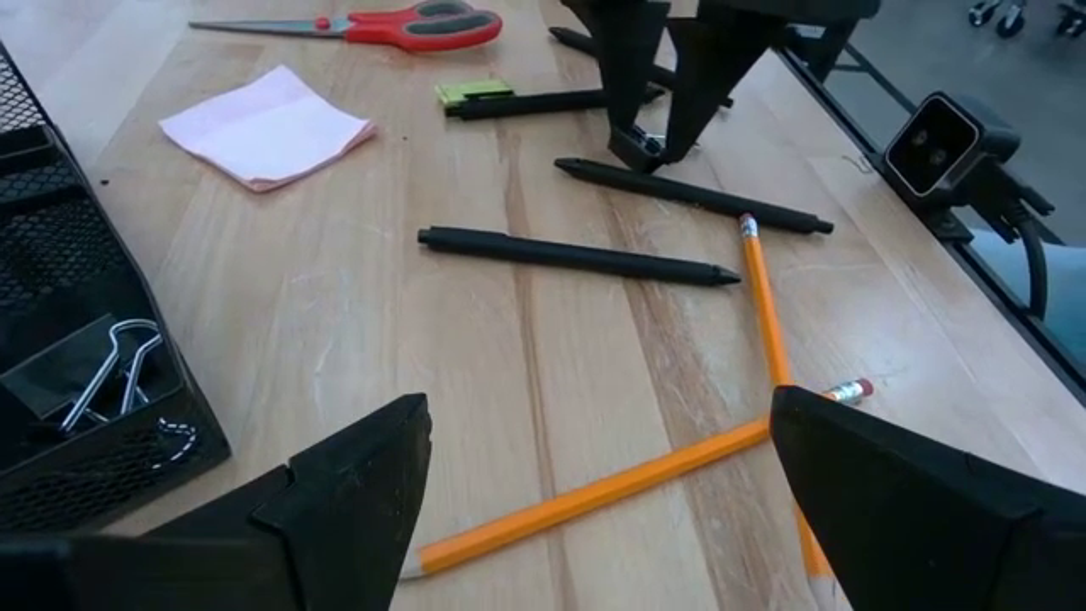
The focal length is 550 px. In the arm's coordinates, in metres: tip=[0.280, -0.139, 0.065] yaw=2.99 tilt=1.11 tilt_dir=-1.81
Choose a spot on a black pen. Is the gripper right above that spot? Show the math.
Black pen: at (472, 243)
Where the gripper would land: (539, 542)
Offset right in the picture ≈ -0.032 m
Offset up in the picture ≈ 0.122 m
Picture right, in the arm's axes = (cos(yaw), sin(yaw)) = (cos(2.99), sin(2.99)) = (-0.989, 0.151)
Picture up, in the arm's axes = (-sin(yaw), cos(yaw)) = (-0.151, -0.989)
Move = offset right × picture right + offset up × picture up = -0.032 × (-0.989, 0.151) + 0.122 × (-0.151, -0.989) = (0.013, -0.125) m
Goal = tip + move = (0.280, -0.139) + (0.013, -0.125) = (0.293, -0.264) m
Length of the move = √(0.013² + (-0.125)²) = 0.126 m
Lined up (within 0.02 m)? 0.126 ≥ 0.02, so no
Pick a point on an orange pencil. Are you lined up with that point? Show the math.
Orange pencil: at (465, 545)
Where the gripper would land: (539, 542)
Offset right in the picture ≈ -0.022 m
Offset up in the picture ≈ -0.003 m
Picture right, in the arm's axes = (cos(yaw), sin(yaw)) = (cos(2.99), sin(2.99)) = (-0.989, 0.151)
Picture up, in the arm's axes = (-sin(yaw), cos(yaw)) = (-0.151, -0.989)
Move = offset right × picture right + offset up × picture up = -0.022 × (-0.989, 0.151) + (-0.003) × (-0.151, -0.989) = (0.022, 0.000) m
Goal = tip + move = (0.280, -0.139) + (0.022, 0.000) = (0.302, -0.139) m
Length of the move = √(0.022² + 0.000²) = 0.022 m
Lined up (within 0.02 m)? 0.022 ≥ 0.02, so no
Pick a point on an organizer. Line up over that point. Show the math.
Organizer: at (85, 474)
Where the gripper would land: (539, 542)
Offset right in the picture ≈ -0.120 m
Offset up in the picture ≈ 0.002 m
Picture right, in the arm's axes = (cos(yaw), sin(yaw)) = (cos(2.99), sin(2.99)) = (-0.989, 0.151)
Picture up, in the arm's axes = (-sin(yaw), cos(yaw)) = (-0.151, -0.989)
Move = offset right × picture right + offset up × picture up = -0.120 × (-0.989, 0.151) + 0.002 × (-0.151, -0.989) = (0.118, -0.020) m
Goal = tip + move = (0.280, -0.139) + (0.118, -0.020) = (0.398, -0.159) m
Length of the move = √(0.118² + (-0.020)²) = 0.120 m
Lined up before moving (within 0.02 m)? 0.120 ≥ 0.02, so no
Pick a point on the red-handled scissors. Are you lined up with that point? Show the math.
Red-handled scissors: at (438, 24)
Where the gripper would land: (539, 542)
Offset right in the picture ≈ -0.076 m
Offset up in the picture ≈ 0.325 m
Picture right, in the arm's axes = (cos(yaw), sin(yaw)) = (cos(2.99), sin(2.99)) = (-0.989, 0.151)
Picture up, in the arm's axes = (-sin(yaw), cos(yaw)) = (-0.151, -0.989)
Move = offset right × picture right + offset up × picture up = -0.076 × (-0.989, 0.151) + 0.325 × (-0.151, -0.989) = (0.026, -0.333) m
Goal = tip + move = (0.280, -0.139) + (0.026, -0.333) = (0.306, -0.472) m
Length of the move = √(0.026² + (-0.333)²) = 0.334 m
Lined up (within 0.02 m)? 0.334 ≥ 0.02, so no
